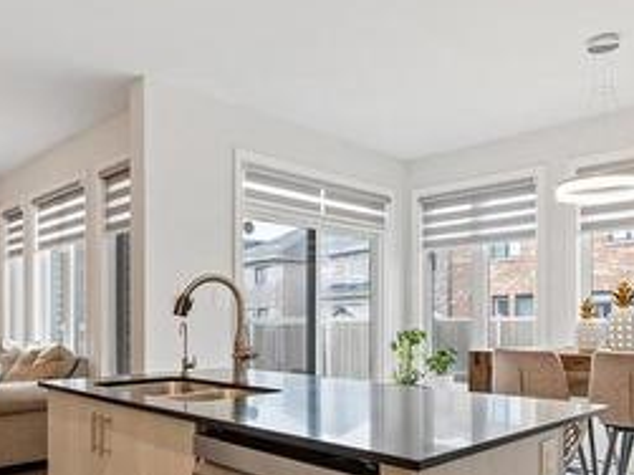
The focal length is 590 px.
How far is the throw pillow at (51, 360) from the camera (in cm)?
476.2
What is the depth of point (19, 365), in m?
4.967
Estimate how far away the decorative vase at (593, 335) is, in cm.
352.4
